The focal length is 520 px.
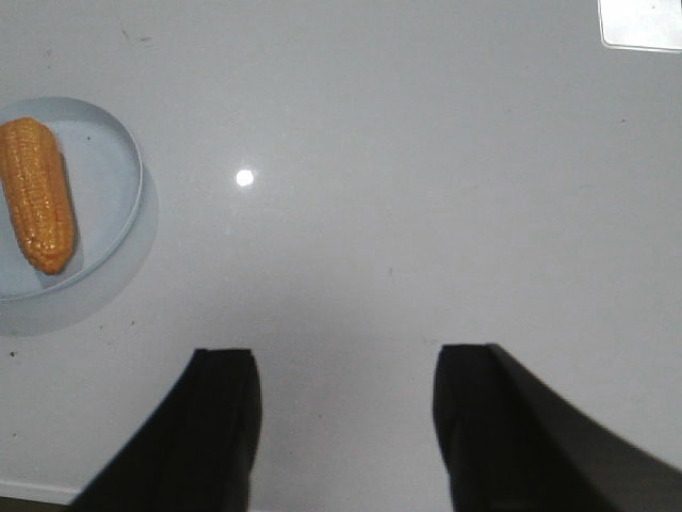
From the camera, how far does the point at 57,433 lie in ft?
1.204

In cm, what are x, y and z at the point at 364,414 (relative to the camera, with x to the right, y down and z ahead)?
(1.9, 12.0, 36.9)

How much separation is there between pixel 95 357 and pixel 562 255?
0.363 metres

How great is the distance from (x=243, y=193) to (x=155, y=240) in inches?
3.17

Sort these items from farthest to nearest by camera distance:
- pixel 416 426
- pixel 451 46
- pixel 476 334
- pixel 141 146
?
pixel 451 46 → pixel 141 146 → pixel 476 334 → pixel 416 426

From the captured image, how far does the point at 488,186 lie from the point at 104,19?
15.89 inches

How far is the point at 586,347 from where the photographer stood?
0.386m

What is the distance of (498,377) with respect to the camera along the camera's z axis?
0.102 metres

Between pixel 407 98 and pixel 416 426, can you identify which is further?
pixel 407 98

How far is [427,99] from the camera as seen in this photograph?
477 millimetres

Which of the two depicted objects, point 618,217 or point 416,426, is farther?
point 618,217

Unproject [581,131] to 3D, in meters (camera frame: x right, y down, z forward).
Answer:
(0.212, -0.097, 0.461)

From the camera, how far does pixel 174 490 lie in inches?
2.93

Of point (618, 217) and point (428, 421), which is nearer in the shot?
point (428, 421)

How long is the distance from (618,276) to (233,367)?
385 mm

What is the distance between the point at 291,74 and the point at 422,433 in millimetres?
332

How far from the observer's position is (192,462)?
0.261 feet

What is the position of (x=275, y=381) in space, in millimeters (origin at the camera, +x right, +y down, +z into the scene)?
(-45, 99, 379)

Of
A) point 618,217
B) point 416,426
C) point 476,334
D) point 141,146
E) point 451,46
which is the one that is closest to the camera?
point 416,426

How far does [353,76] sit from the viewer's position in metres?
0.489

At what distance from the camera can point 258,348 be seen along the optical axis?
389mm

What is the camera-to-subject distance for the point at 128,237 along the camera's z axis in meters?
0.427
